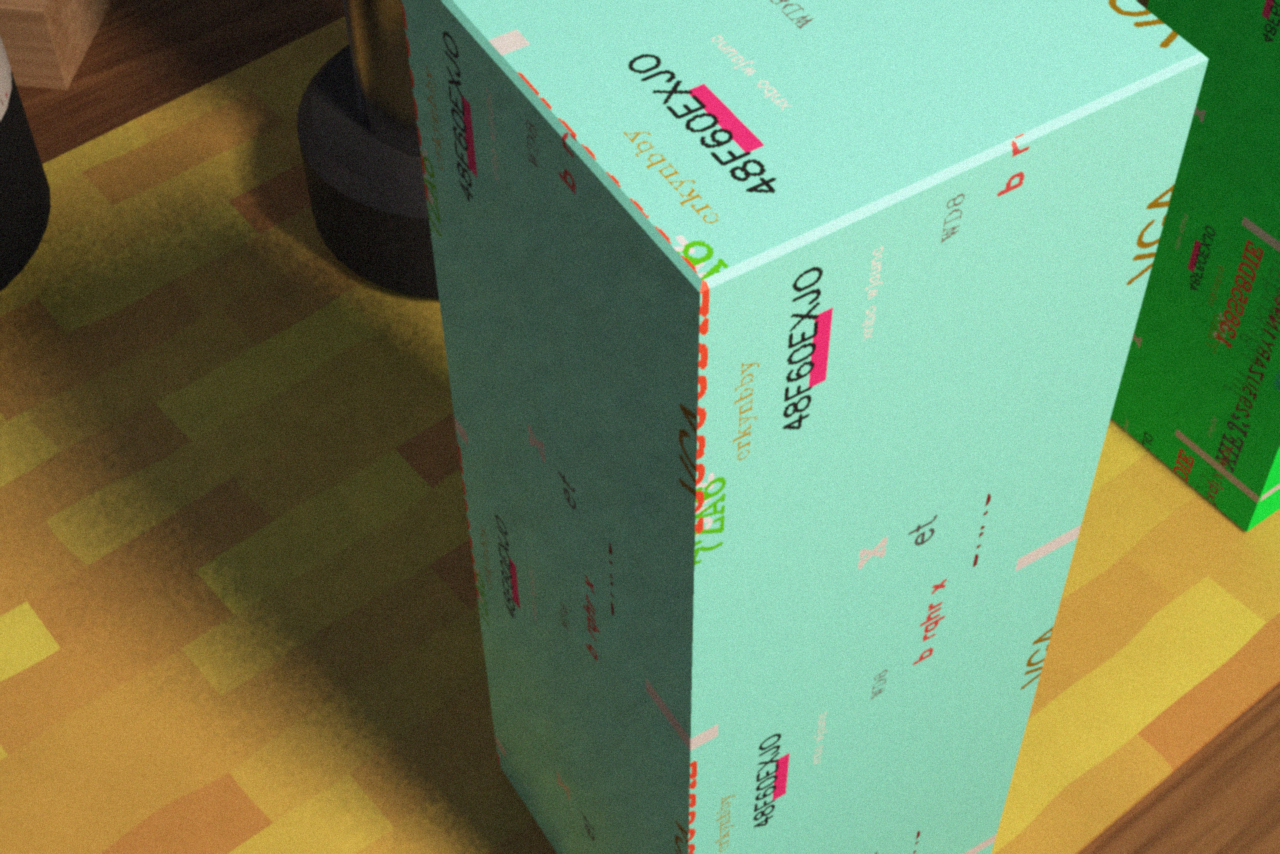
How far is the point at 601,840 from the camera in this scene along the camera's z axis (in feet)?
1.14

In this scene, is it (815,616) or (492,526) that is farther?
(492,526)

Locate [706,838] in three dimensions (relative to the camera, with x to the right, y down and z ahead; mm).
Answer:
(10, 64, 302)

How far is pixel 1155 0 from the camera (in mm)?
378

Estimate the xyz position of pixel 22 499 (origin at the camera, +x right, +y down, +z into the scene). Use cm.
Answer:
(-14.0, 1.6, 44.5)

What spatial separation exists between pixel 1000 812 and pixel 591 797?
8.1 cm

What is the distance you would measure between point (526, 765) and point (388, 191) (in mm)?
151

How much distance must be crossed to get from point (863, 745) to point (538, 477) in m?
0.07

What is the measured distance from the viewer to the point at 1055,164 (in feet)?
0.74

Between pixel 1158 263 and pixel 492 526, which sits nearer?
pixel 492 526

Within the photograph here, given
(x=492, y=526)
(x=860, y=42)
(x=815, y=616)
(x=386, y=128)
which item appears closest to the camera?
(x=860, y=42)

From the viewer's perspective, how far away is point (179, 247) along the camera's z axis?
496 mm

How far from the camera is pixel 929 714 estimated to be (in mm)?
317

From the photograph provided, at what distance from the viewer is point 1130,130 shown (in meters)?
0.23

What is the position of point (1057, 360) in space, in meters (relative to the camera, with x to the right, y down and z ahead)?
(0.055, -0.009, 0.259)

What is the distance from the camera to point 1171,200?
0.40m

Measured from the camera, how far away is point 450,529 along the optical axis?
43.8 centimetres

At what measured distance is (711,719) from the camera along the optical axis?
27.5cm

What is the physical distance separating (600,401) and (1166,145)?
7.6 centimetres

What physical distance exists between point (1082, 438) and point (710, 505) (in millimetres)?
70

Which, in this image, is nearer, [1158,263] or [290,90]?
[1158,263]

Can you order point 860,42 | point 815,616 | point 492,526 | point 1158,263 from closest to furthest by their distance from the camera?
point 860,42 → point 815,616 → point 492,526 → point 1158,263
